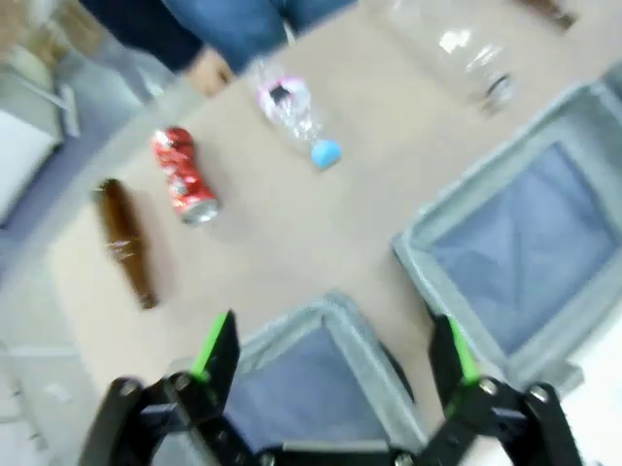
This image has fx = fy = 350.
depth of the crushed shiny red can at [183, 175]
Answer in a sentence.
The depth is 0.405 m.
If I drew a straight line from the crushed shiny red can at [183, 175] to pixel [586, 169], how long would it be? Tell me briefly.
0.489 m or so.
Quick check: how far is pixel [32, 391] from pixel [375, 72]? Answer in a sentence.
The distance is about 2.345 m.
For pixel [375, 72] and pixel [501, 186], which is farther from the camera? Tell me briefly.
Farther: pixel [375, 72]
